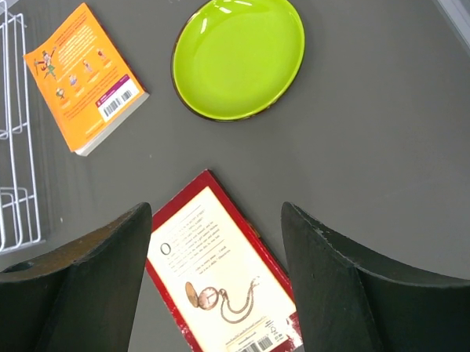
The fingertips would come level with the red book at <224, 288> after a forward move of 27 millimetres.
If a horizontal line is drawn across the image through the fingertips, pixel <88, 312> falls below it.
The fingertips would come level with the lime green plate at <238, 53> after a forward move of 243 millimetres.
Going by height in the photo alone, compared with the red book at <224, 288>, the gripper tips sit higher.
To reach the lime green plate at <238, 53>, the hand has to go right.
